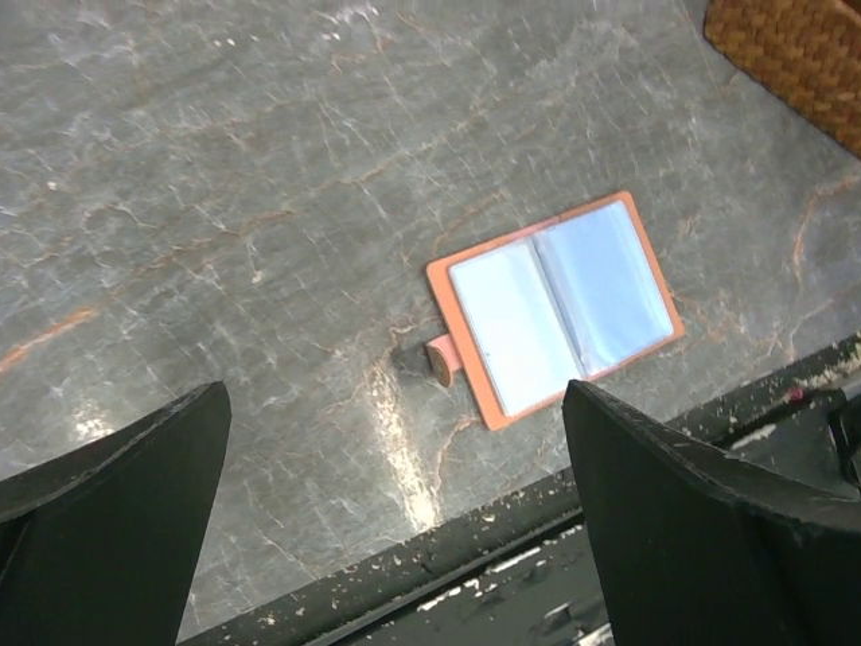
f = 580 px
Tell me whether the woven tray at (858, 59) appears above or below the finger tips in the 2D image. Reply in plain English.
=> In the 2D image, the woven tray at (858, 59) is above the finger tips.
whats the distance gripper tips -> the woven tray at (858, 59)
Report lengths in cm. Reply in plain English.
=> Distance is 44.9 centimetres.
